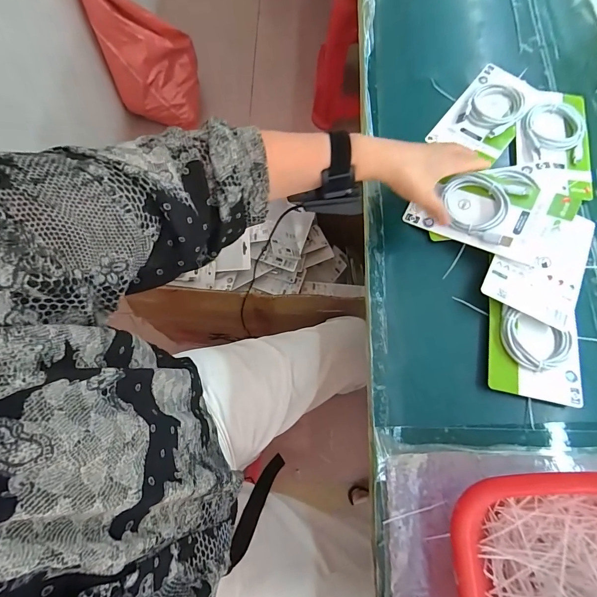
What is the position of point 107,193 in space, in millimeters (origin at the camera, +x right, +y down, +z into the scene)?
(-135, -74, 242)

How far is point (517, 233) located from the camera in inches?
16.24

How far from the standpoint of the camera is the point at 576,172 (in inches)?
18.56

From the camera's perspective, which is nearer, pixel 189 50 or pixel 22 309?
pixel 22 309

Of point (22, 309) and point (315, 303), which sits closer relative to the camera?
point (22, 309)

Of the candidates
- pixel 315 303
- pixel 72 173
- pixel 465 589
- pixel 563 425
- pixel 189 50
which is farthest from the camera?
pixel 189 50

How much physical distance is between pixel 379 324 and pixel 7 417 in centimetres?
34.0

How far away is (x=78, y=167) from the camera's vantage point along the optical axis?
0.231 m

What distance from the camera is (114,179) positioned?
250 millimetres

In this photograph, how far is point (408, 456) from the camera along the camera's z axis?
35.7 cm

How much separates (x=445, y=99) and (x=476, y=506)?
1.766ft

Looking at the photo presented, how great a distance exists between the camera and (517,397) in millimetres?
380

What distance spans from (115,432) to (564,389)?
17.26 inches

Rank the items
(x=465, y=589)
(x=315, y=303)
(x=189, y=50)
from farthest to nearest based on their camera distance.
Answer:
(x=189, y=50), (x=315, y=303), (x=465, y=589)

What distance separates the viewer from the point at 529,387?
1.224ft

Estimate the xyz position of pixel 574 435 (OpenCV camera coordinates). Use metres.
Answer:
(0.302, 0.150, 0.368)

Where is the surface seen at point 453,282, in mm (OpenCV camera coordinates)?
(193, -20, 421)

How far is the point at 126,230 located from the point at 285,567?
1.549ft

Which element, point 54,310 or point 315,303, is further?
point 315,303

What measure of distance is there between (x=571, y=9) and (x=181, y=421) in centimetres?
88.6

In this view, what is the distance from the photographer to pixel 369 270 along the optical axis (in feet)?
1.398

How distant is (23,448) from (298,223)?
834 mm

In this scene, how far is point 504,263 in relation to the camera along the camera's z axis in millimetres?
411
